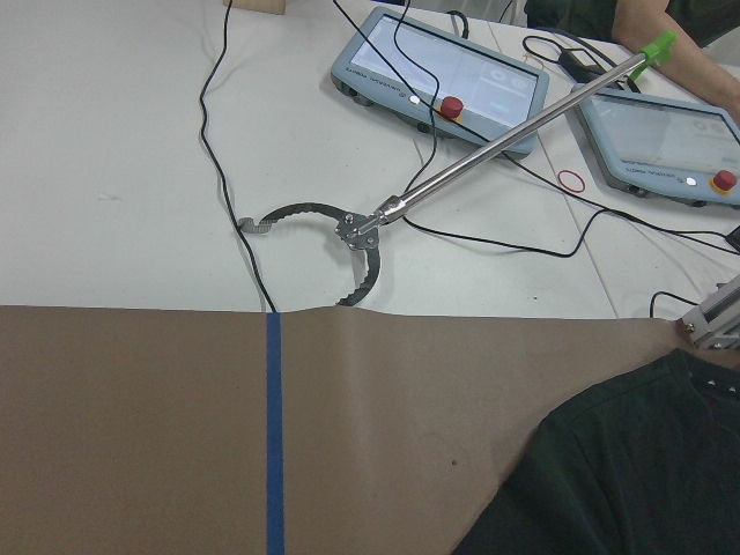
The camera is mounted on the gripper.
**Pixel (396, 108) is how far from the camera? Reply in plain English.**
The z-distance from the camera to pixel (396, 108) is 71.8cm.

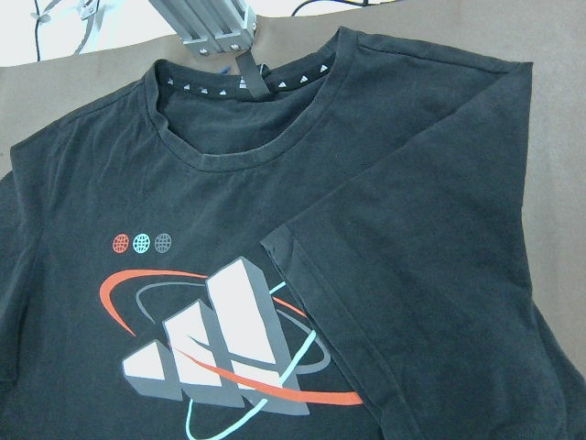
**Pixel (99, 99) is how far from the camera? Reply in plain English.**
The z-distance from the camera to pixel (99, 99) is 44.4cm.

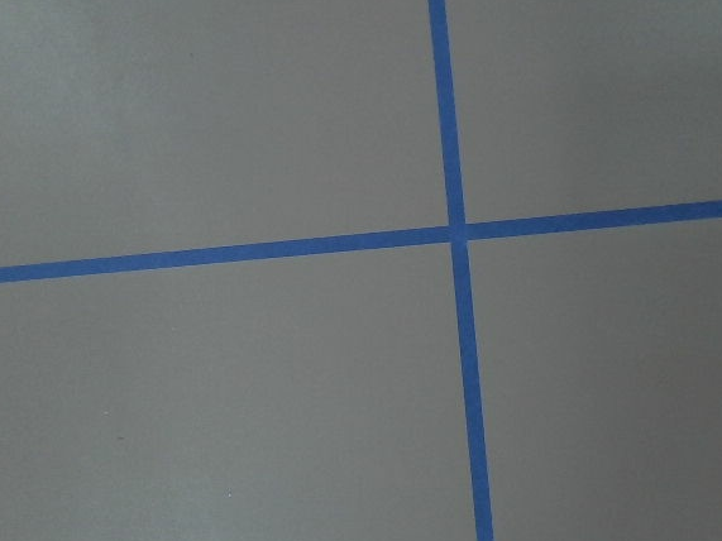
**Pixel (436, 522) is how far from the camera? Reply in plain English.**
The z-distance from the camera to pixel (436, 522) is 35.5cm.

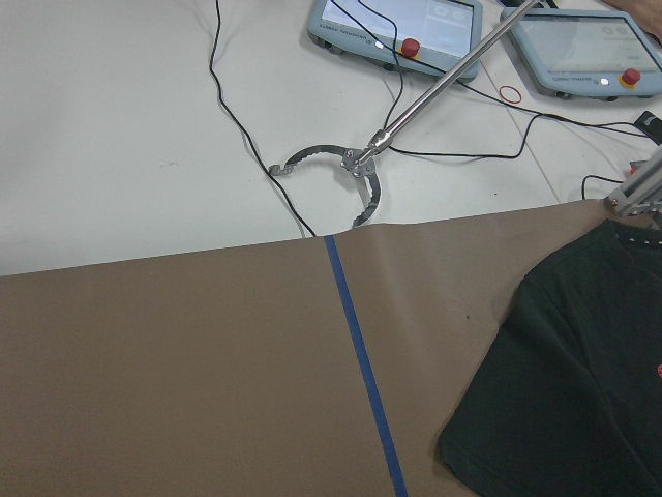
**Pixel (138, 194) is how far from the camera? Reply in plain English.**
The z-distance from the camera to pixel (138, 194) is 61.2cm.

